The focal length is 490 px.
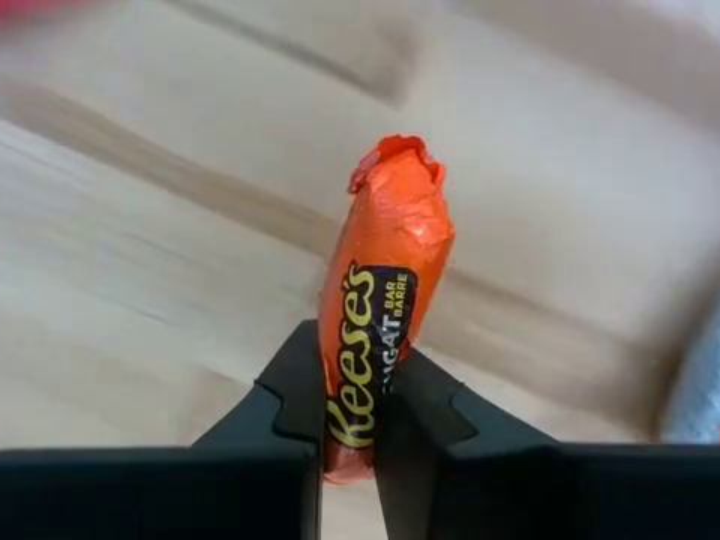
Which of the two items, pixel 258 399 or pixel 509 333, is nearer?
pixel 258 399

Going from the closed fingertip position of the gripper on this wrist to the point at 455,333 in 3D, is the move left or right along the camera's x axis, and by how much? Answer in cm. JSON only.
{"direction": "right", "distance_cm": 2.7}

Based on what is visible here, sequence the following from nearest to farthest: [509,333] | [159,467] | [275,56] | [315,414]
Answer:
[159,467]
[315,414]
[275,56]
[509,333]

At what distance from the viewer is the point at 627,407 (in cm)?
14.8

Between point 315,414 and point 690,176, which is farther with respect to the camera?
point 690,176

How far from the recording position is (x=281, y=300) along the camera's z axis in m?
0.14

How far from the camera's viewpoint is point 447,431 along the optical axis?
6.3 cm

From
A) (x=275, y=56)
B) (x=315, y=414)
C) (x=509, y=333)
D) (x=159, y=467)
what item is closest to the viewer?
(x=159, y=467)

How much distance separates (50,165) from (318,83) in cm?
7.5

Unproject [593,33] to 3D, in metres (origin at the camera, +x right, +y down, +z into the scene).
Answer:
(0.056, -0.057, 0.122)

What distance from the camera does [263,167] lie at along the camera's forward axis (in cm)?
12.6

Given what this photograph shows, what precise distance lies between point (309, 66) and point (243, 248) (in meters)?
0.05

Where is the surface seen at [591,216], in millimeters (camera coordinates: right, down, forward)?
(60, -14, 134)

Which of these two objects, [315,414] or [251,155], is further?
[251,155]

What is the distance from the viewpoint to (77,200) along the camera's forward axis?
0.413 ft

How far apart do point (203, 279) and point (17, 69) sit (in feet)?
0.24

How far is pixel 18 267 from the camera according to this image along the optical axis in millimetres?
130

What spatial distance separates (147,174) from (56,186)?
0.085 ft

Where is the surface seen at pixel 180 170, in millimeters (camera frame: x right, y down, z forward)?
(-48, -27, 125)

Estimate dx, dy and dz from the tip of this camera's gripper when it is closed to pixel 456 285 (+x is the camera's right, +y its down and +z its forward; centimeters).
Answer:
(2.7, -1.4, 2.7)

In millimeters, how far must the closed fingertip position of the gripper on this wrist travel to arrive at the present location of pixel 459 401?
42

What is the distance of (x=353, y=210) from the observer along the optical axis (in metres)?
0.08

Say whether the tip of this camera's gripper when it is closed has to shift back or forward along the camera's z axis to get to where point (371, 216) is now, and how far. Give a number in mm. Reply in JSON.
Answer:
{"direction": "back", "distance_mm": 29}

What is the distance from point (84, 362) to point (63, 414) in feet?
0.07

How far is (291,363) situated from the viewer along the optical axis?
0.271 feet

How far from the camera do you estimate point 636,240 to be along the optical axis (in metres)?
0.14

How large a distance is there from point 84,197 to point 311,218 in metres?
0.06
